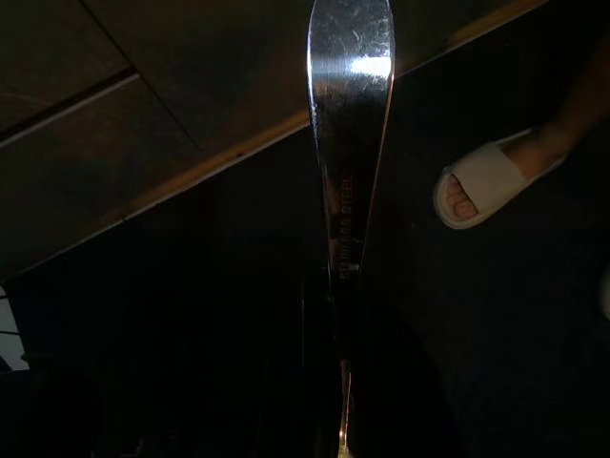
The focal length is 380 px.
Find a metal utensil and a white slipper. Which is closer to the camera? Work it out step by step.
Metal utensil: pixel (350, 40), depth: about 6.8 cm
White slipper: pixel (488, 176), depth: about 64.4 cm
Comparison: 6.8 < 64.4
Answer: metal utensil
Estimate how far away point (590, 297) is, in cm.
62.9
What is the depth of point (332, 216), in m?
0.07
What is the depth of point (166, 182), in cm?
67.5
